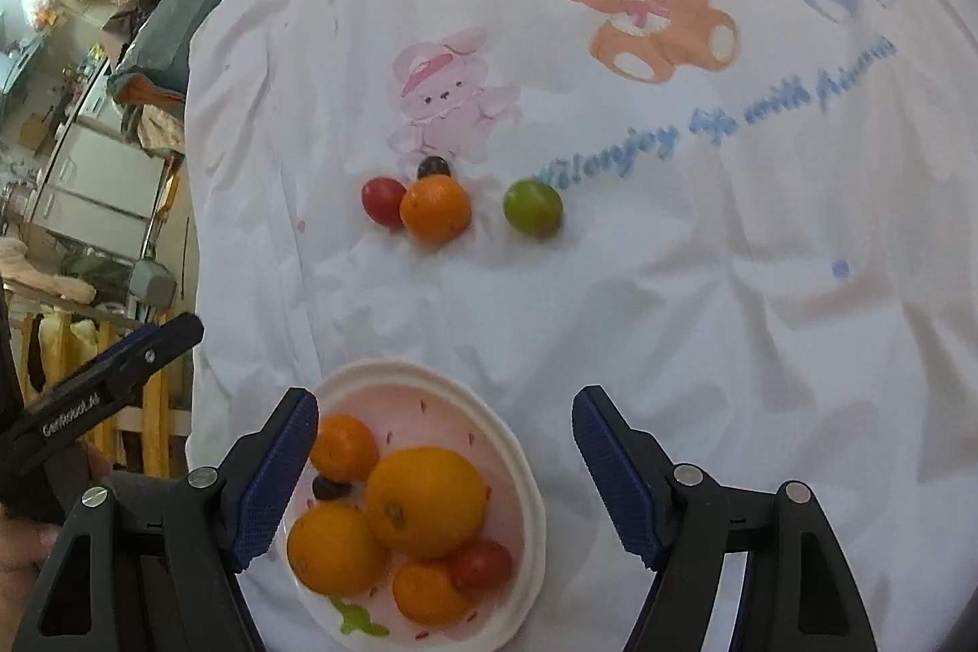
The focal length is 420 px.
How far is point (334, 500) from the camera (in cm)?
24.6
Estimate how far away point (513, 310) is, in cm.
22.6
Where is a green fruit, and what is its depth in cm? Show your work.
Pixel: (533, 208)
Edge pixels: (503, 210), (563, 210)
Apparent span = 563 - 503 = 60 px
Physical span: about 3.3 cm
Distance = focal length * physical span / apparent span = 420 * 3.3 / 60 = 23.1 cm
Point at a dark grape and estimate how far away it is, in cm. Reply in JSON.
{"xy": [328, 487], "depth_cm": 24.0}
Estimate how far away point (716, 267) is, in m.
0.17
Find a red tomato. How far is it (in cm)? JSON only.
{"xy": [480, 565], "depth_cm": 16.8}
